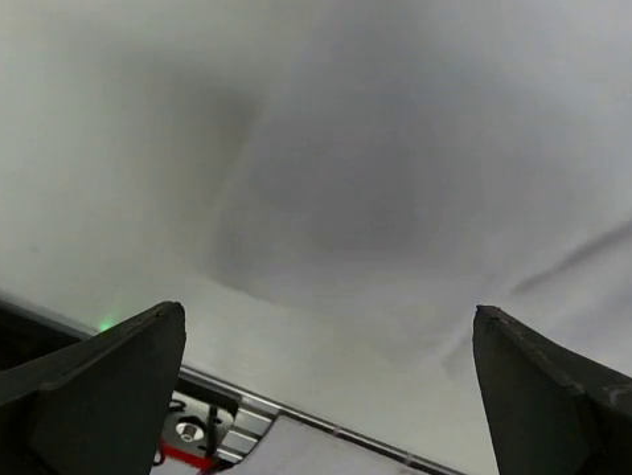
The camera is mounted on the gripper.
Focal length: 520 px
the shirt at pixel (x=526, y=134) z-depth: 0.188 meters
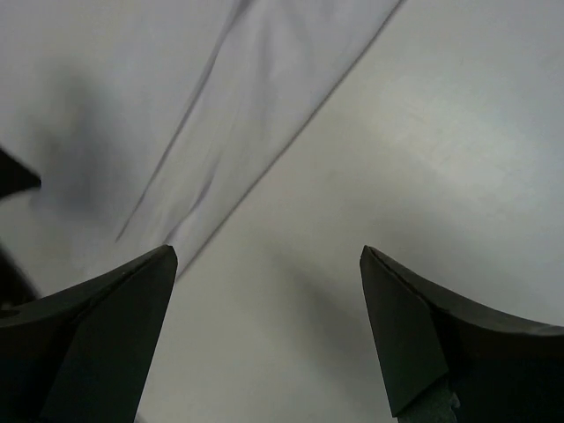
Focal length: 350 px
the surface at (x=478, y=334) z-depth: 0.063 meters
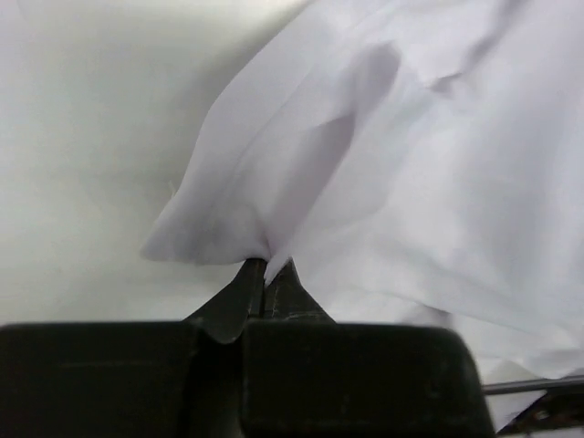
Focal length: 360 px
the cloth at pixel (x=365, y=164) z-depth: 0.189 meters
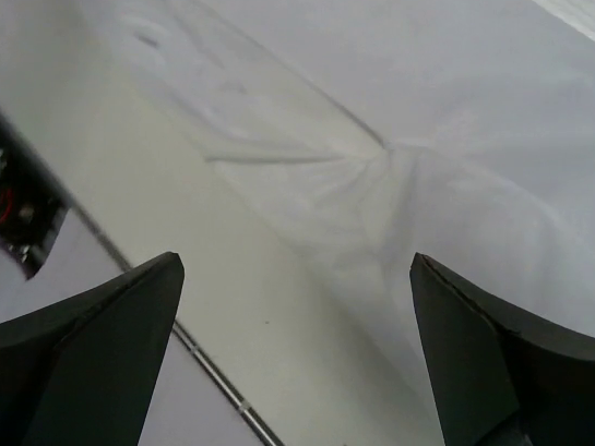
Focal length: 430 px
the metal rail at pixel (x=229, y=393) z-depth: 0.360 meters
